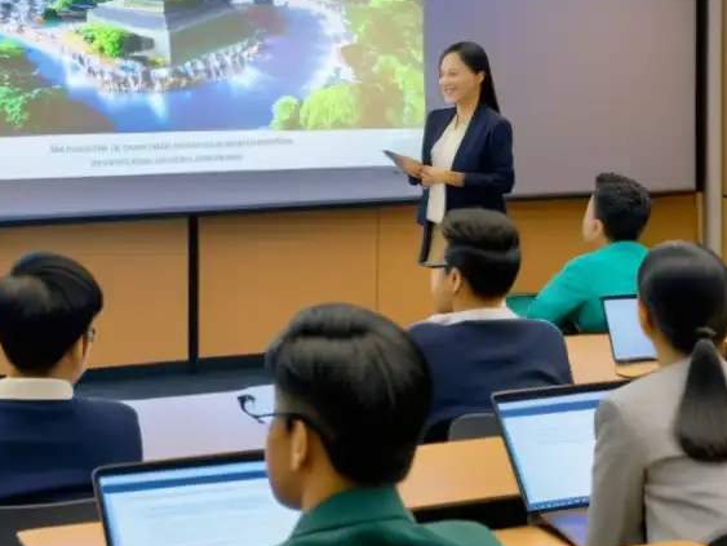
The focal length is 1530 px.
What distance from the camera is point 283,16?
7764 millimetres

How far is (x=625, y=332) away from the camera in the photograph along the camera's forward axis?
14.6 ft

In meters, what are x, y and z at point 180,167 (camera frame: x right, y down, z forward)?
(-0.91, -0.52, 7.56)

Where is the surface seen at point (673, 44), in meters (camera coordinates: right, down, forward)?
(1.84, -1.36, 9.04)

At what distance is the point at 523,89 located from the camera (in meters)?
8.54

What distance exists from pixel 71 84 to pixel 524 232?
278 cm

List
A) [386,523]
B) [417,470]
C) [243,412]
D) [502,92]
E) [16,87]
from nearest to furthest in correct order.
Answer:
[386,523] < [417,470] < [243,412] < [16,87] < [502,92]

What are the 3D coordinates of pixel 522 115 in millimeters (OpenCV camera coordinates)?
(890, -882, 8550)

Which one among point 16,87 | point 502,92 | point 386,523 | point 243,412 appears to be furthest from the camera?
point 502,92

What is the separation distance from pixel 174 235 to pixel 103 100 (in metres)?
0.80

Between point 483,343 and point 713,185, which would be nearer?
point 483,343

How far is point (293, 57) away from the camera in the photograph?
7799 mm

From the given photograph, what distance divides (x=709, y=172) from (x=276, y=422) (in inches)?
311

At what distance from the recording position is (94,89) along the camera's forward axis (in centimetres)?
730

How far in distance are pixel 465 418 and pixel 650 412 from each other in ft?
3.14

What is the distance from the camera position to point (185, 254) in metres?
7.76

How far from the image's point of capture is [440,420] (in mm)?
3644

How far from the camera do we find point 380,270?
8293 millimetres

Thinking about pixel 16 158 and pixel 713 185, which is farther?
pixel 713 185

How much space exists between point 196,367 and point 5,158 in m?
1.49

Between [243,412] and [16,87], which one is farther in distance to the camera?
[16,87]

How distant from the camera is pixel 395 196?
814 centimetres

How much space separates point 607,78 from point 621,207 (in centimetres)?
407
